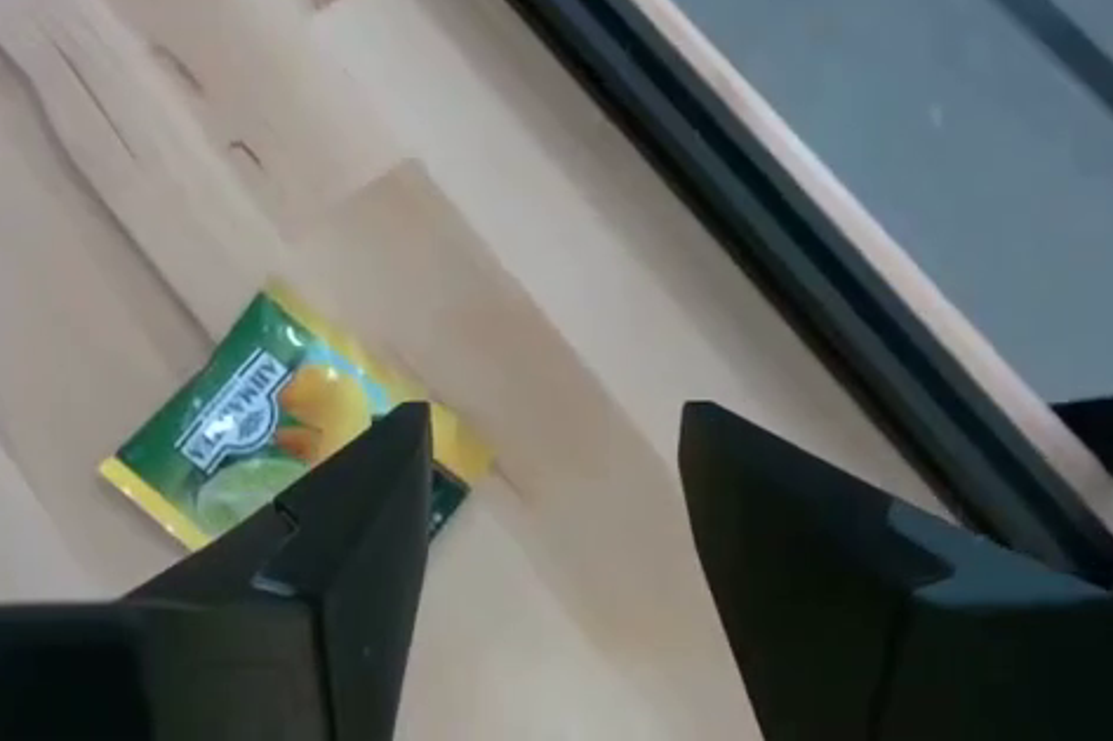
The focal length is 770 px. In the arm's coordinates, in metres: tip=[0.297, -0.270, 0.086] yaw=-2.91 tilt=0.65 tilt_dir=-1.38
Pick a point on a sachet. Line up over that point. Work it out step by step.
Sachet: at (288, 441)
Going straight down, the gripper lands at: (530, 491)
Offset right in the image ≈ -0.061 m
Offset up in the image ≈ 0.011 m
Image right, in the arm's axes = (cos(yaw), sin(yaw)) = (cos(-2.91), sin(-2.91)) = (-0.973, -0.230)
Image up, in the arm's axes = (-sin(yaw), cos(yaw)) = (0.230, -0.973)
Move = offset right * image right + offset up * image up = -0.061 * (-0.973, -0.230) + 0.011 * (0.230, -0.973) = (0.062, 0.003) m
Goal = tip + move = (0.297, -0.270) + (0.062, 0.003) = (0.359, -0.267) m
Length of the move = sqrt(0.062^2 + 0.003^2) = 0.062 m
Lined up to begin with (within 0.02 m)? 0.062 >= 0.02, so no
